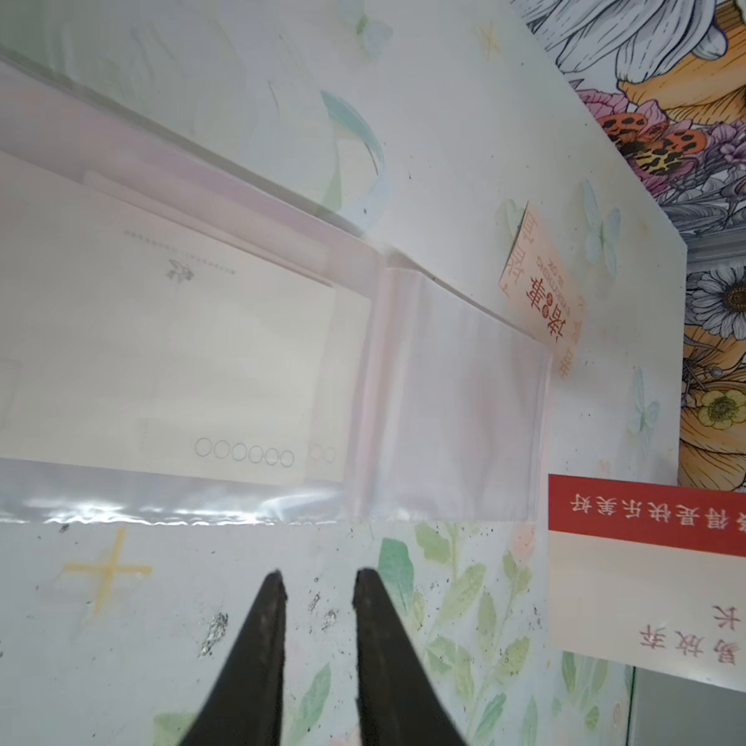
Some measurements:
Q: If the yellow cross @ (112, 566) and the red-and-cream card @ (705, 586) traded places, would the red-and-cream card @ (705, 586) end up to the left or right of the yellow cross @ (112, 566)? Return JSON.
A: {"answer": "left"}
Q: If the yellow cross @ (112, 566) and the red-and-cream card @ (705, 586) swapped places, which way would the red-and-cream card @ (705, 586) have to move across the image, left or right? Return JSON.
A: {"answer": "left"}
